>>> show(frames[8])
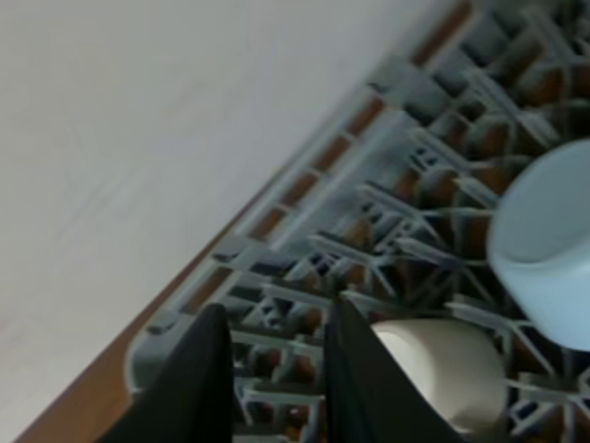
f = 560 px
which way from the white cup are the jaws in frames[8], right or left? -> Left.
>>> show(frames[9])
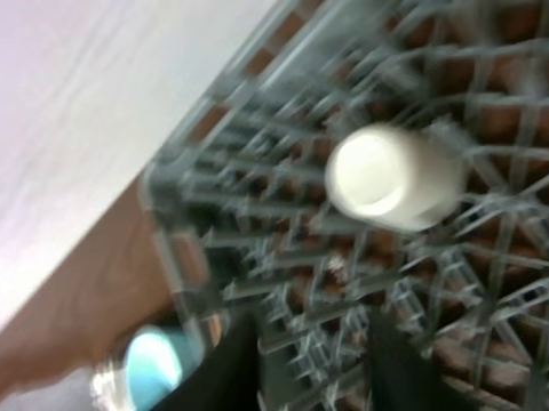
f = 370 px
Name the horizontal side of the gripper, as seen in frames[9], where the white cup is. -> Right.
